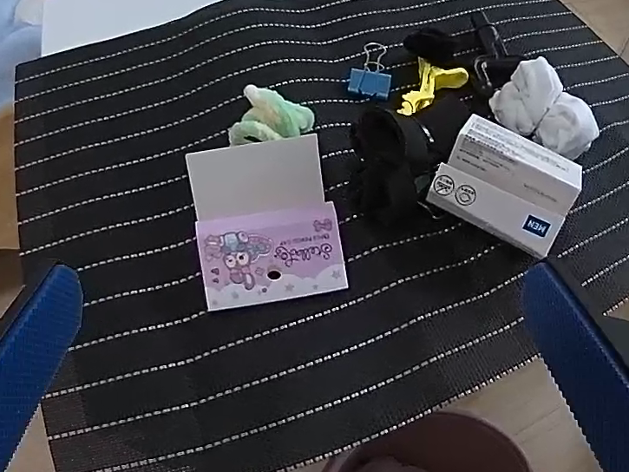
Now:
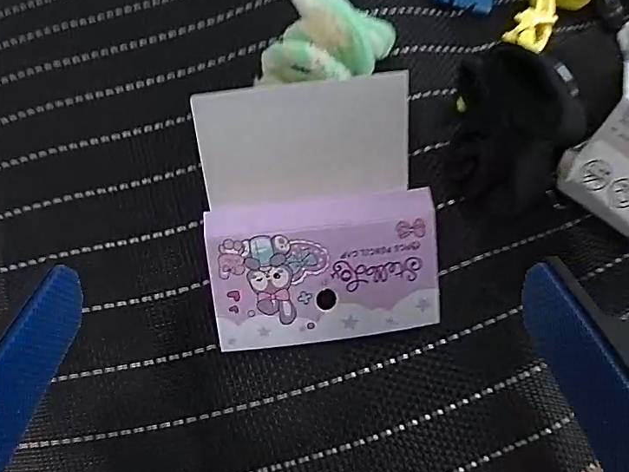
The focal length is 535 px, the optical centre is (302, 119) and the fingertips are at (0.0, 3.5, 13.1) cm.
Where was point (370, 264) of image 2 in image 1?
[298, 248]
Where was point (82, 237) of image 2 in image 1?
[112, 252]
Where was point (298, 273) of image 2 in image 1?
[254, 255]
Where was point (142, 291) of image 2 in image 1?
[151, 283]
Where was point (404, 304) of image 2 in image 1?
[323, 275]
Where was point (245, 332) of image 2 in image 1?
[223, 296]
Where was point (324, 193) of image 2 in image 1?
[268, 208]
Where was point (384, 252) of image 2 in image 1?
[307, 240]
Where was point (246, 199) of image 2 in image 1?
[221, 215]
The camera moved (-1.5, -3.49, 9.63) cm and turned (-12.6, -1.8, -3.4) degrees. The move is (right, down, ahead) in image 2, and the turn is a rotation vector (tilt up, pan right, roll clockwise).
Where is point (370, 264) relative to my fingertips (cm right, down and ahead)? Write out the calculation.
Same point in image 1: (298, 248)
Lens distortion: small
With the camera's turn undone = (298, 248) rotated by (12.6, 1.8, 3.4) degrees = (311, 128)
Parallax in y = 128 - 264 = -136 px
Pixels from centre = 128 - 119 = 9 px
Depth = (focal length * move down - pixels from centre * move ahead) / parallax = (535 * (-3.49) - 9 * 9.63) / (-136) = (-1867.15 - 86.67) / (-136) = -1953.82 / (-136) = 14.4 cm
Right of the camera = (x - centre x) * depth / focal length = (370 - 302) * 14.4 / 535 = 1.8 cm
Down from the camera = (y - centre y) * depth / focal length = (264 - 119) * 14.4 / 535 = 3.9 cm
From the fingertips = (right, down, depth) - fingertips = (1.8, 3.9, 14.4) - (0.0, 3.5, 13.1) = (1.8, 0.4, 1.3) cm
Is that point where the fingertips would close? maybe
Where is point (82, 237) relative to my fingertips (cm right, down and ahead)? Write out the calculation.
Same point in image 1: (112, 252)
Lens distortion: large, but it has little effect on this depth
With the camera's turn undone = (112, 252) rotated by (12.6, 1.8, 3.4) degrees = (132, 121)
Parallax in y = 121 - 237 = -116 px
Pixels from centre = 121 - 119 = 2 px
Depth = (focal length * move down - pixels from centre * move ahead) / parallax = (535 * (-3.49) - 2 * 9.63) / (-116) = (-1867.15 - 19.26) / (-116) = -1886.41 / (-116) = 16.3 cm
Right of the camera: about -7.3 cm
Down from the camera: about 3.9 cm
From the fingertips = (right, down, depth) - fingertips = (-7.3, 3.9, 16.3) - (0.0, 3.5, 13.1) = (-7.3, 0.4, 3.2) cm
Is that point where the fingertips would close? no
